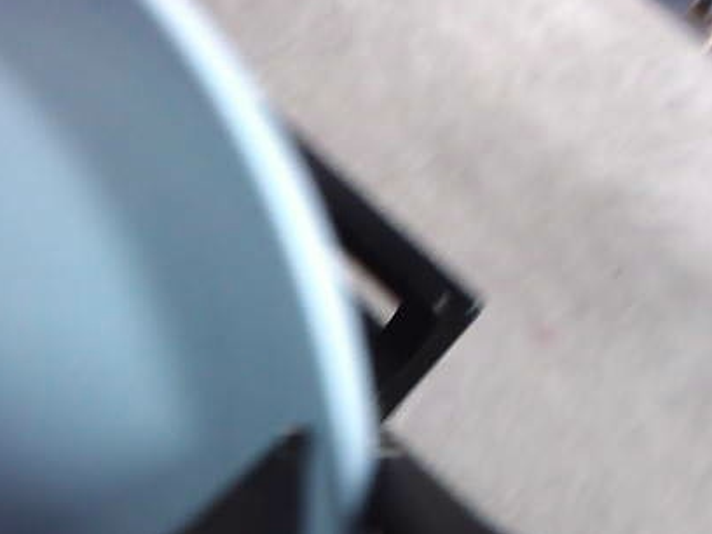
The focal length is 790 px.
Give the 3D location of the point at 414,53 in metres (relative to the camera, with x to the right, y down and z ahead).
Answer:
(0.039, -0.142, 0.535)

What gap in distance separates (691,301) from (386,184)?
196 mm

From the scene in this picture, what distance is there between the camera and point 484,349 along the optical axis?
0.383 meters

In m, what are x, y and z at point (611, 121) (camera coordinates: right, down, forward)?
(0.183, -0.104, 0.579)

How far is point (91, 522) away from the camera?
0.523 feet

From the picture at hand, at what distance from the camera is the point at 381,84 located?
0.497m

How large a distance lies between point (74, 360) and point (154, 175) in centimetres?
4.2

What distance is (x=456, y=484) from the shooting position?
1.066ft

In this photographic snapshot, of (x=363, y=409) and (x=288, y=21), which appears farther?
(x=288, y=21)

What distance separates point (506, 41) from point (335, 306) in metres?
0.512

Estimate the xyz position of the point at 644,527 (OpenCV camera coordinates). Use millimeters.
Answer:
(126, 114, 348)

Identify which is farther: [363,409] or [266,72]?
[266,72]

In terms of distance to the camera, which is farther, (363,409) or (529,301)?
(529,301)

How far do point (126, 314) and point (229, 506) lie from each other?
66mm

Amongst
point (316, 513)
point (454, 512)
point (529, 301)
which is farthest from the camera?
point (529, 301)

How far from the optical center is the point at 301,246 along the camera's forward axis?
0.435 ft

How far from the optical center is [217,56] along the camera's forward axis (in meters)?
0.140

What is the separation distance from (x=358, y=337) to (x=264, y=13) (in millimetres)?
285

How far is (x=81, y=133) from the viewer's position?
0.154 metres

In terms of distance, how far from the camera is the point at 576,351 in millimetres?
406

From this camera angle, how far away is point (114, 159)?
152mm

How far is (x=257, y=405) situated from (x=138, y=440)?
1.14 inches

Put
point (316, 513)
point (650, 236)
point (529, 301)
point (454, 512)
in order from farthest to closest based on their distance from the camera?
point (650, 236) → point (529, 301) → point (316, 513) → point (454, 512)
